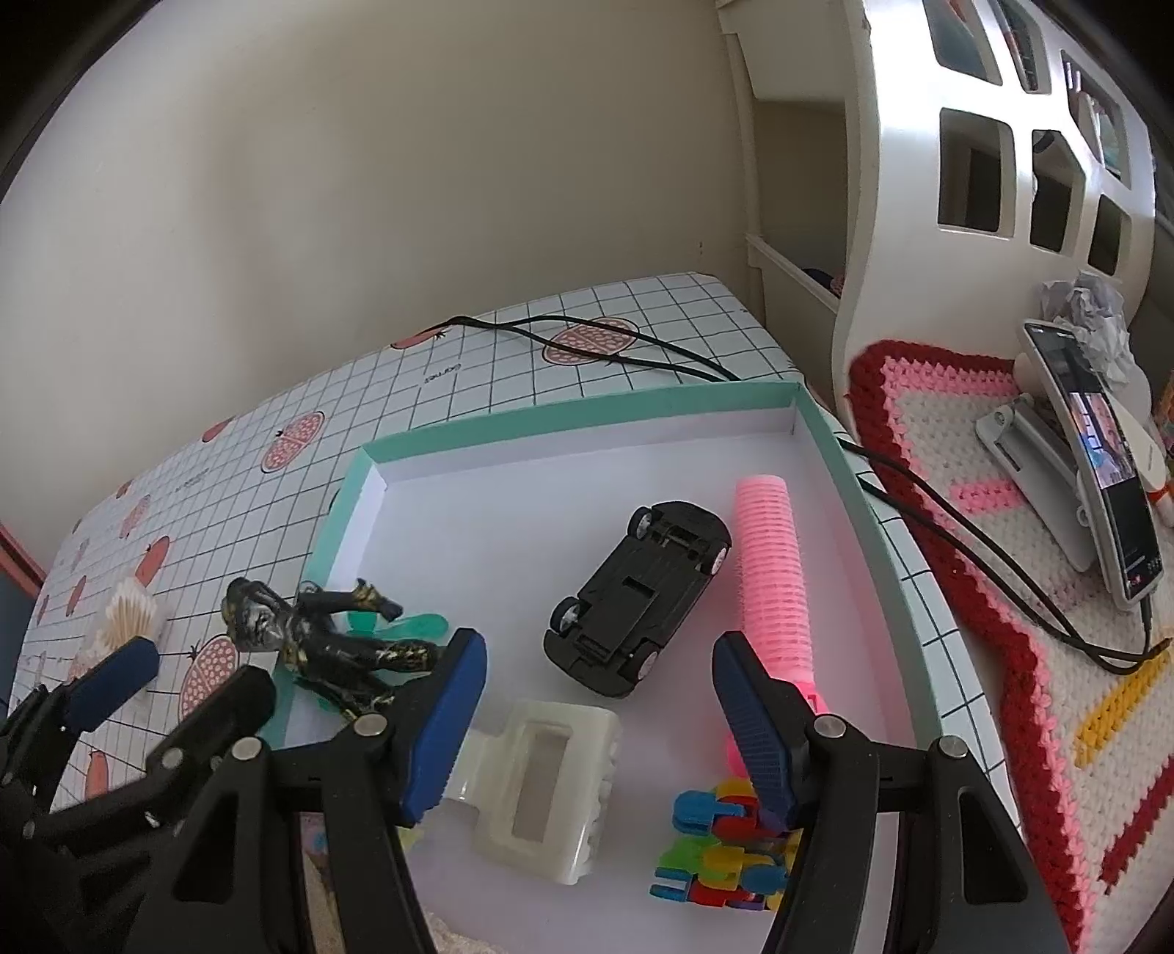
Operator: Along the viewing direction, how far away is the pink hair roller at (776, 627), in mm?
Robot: 126
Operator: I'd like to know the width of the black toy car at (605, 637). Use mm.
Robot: 33
